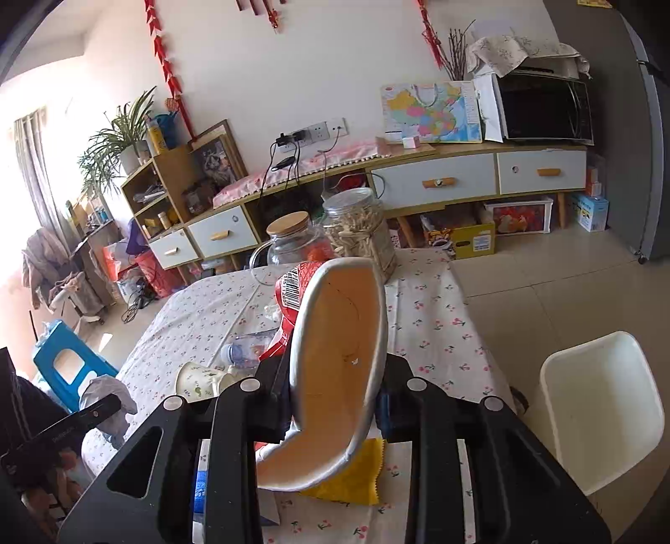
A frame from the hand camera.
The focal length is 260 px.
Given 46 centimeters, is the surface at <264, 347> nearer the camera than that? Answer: Yes
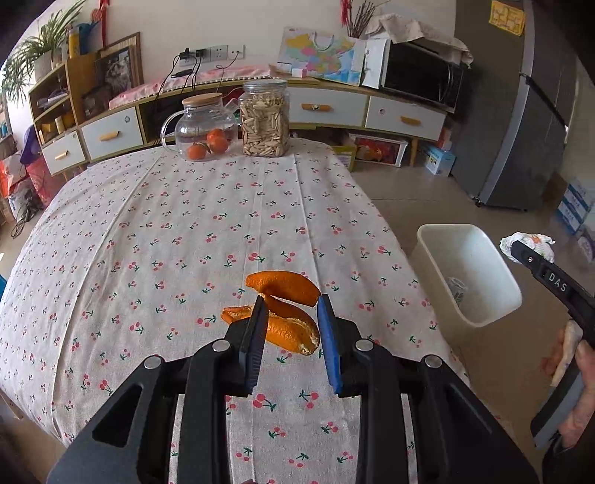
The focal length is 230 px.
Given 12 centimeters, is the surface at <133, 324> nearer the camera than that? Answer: No
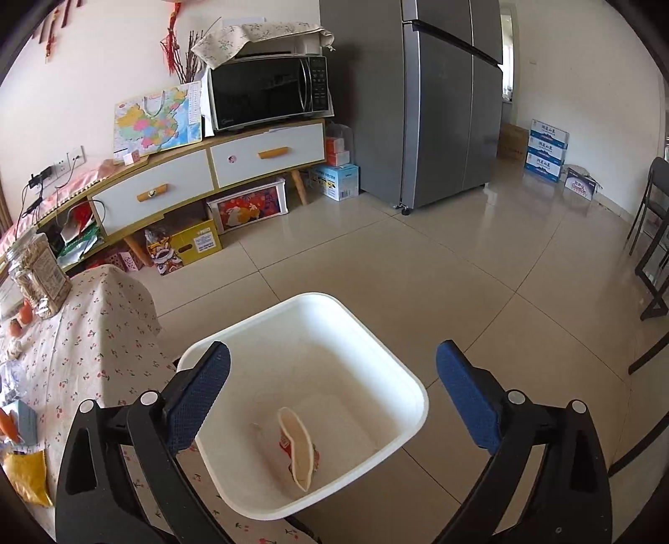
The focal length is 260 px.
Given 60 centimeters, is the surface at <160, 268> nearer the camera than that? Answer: No
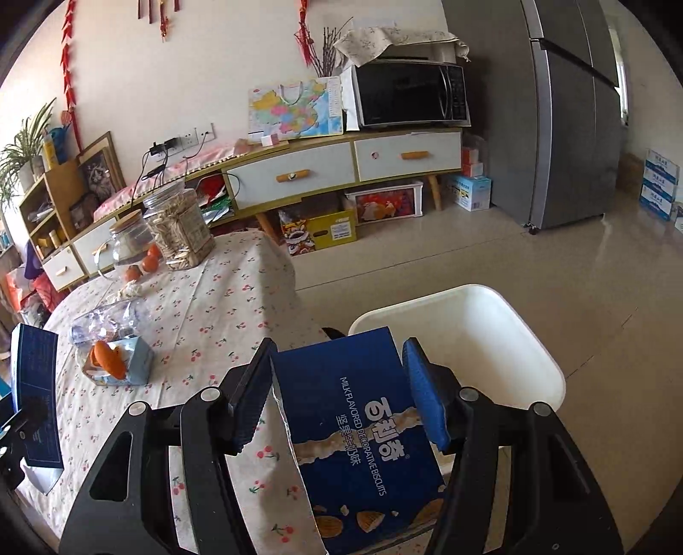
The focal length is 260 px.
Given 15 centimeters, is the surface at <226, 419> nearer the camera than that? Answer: Yes
